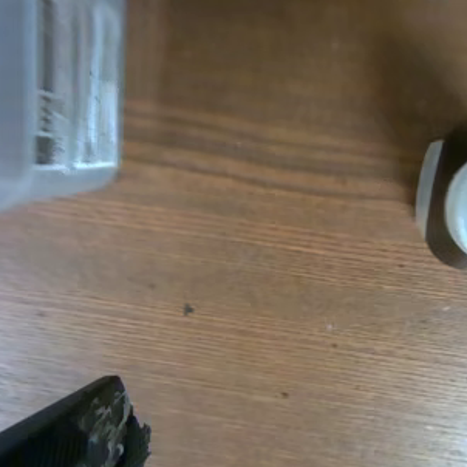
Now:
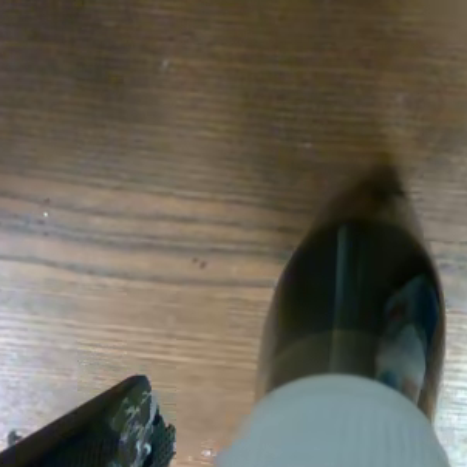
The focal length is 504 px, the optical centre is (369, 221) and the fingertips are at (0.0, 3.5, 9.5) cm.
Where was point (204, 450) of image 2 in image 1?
[327, 324]
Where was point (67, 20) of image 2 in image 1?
[273, 16]
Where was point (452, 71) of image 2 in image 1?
out of view
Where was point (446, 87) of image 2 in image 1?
out of view
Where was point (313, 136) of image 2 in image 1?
[427, 98]
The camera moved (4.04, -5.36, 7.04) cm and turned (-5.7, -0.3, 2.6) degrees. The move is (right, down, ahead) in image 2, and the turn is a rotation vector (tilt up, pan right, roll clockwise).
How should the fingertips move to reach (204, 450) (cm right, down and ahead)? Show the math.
Same point in image 1: (327, 324)
Lens distortion: small
Without the rotation = (327, 324) rotated by (5.7, 0.3, -2.6) degrees = (334, 274)
Disparity in y = 274 - 450 = -176 px
Pixels from centre = 274 - 221 = 53 px
Depth = (focal length · move down - pixels from centre · move ahead) / disparity = (504 · (-5.36) - 53 · 7.04) / (-176) = (-2701.44 - 373.12) / (-176) = -3074.56 / (-176) = 17.5 cm
Right of the camera = (x - centre x) · depth / focal length = (204 - 369) · 17.5 / 504 = -5.7 cm
Down from the camera = (y - centre y) · depth / focal length = (450 - 221) · 17.5 / 504 = 8.0 cm
Offset = (right, down, depth) - fingertips = (-5.7, 8.0, 17.5) - (0.0, 3.5, 9.5) = (-5.7, 4.5, 8.0) cm
Between the fingers? no
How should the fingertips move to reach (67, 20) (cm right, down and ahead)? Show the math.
Same point in image 1: (273, 16)
Lens distortion: small
Without the rotation = (273, 16) rotated by (5.7, 0.3, -2.6) degrees = (261, -40)
Disparity in x = 261 - 67 = 194 px
Pixels from centre = 261 - 369 = -108 px
Depth = (focal length · move right - pixels from centre · move ahead) / disparity = (504 · 4.04 - (-108) · 7.04) / 194 = (2036.16 - (-760.32)) / 194 = 2796.48 / 194 = 14.4 cm
Right of the camera ≈ -8.8 cm
Down from the camera ≈ -5.8 cm
Offset = (right, down, depth) - fingertips = (-8.8, -5.8, 14.4) - (0.0, 3.5, 9.5) = (-8.8, -9.3, 4.9) cm
Between the fingers? no
